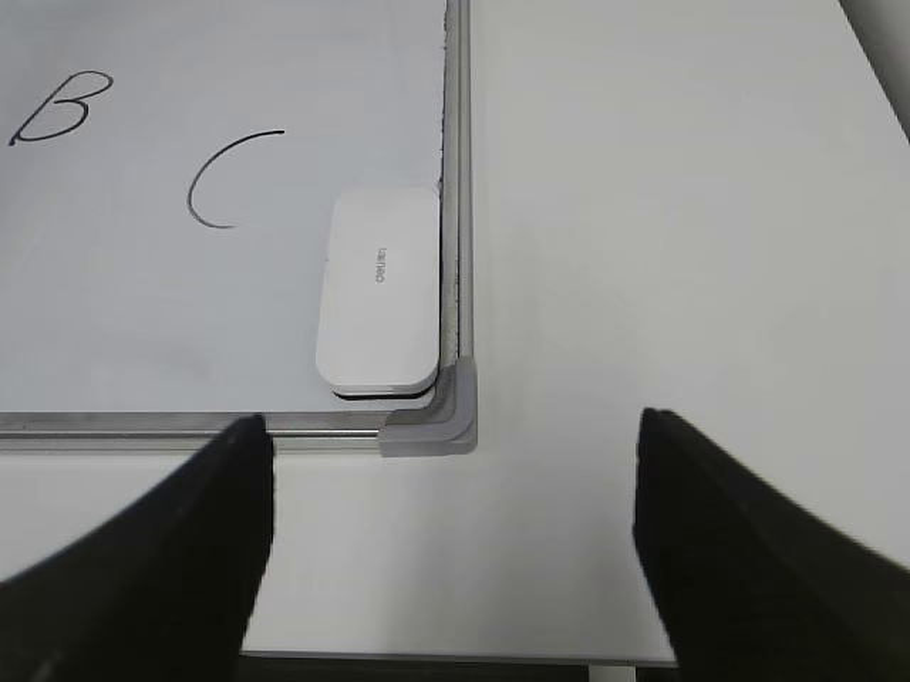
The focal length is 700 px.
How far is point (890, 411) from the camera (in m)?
0.344
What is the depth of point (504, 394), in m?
0.361
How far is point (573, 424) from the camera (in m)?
0.350
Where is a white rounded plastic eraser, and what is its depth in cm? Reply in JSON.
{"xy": [377, 341], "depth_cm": 33.9}
